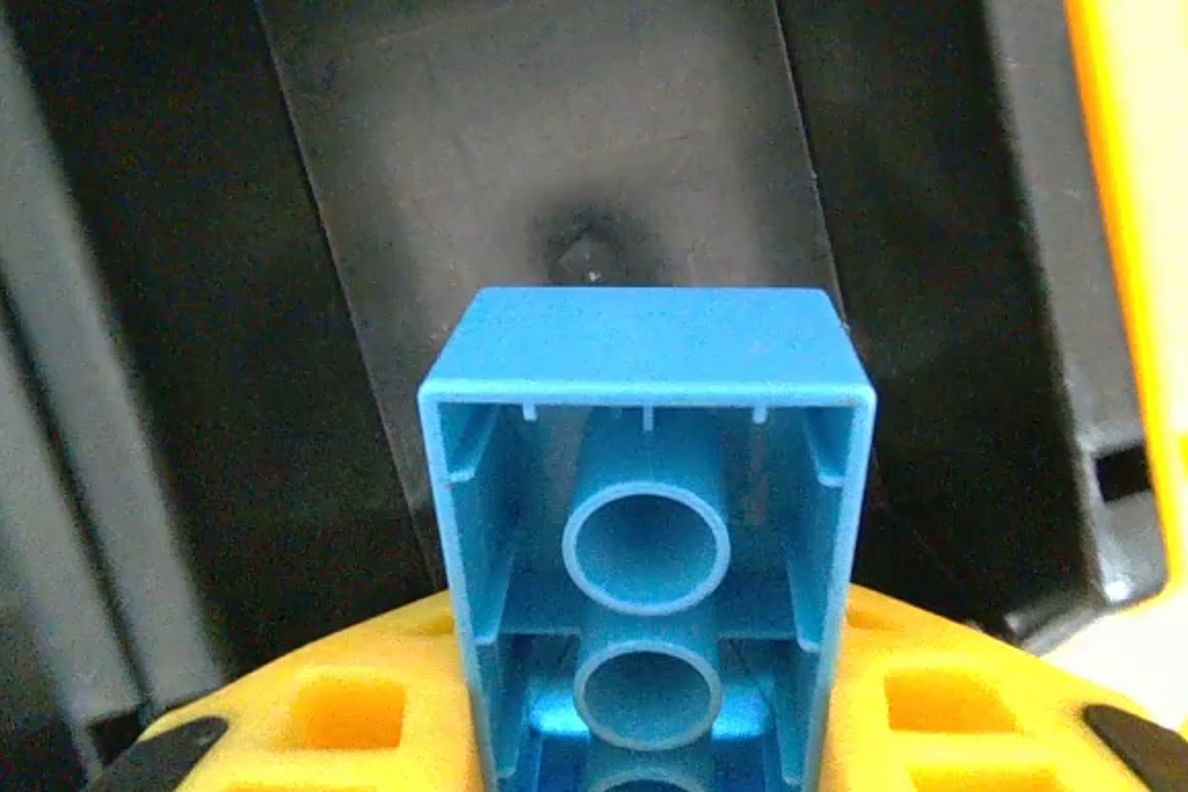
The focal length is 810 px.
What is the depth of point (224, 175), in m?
0.126
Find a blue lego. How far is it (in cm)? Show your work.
Position in the image: (649, 452)
Opposite edges: (446, 553), (852, 553)
Apparent span = 852 − 446 = 406 px
Actual span ≈ 3.2 cm
Distance = focal length × actual span / apparent span = 810 × 3.2 / 406 = 6.4 cm
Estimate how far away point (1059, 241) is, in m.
0.090
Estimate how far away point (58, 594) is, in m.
0.089
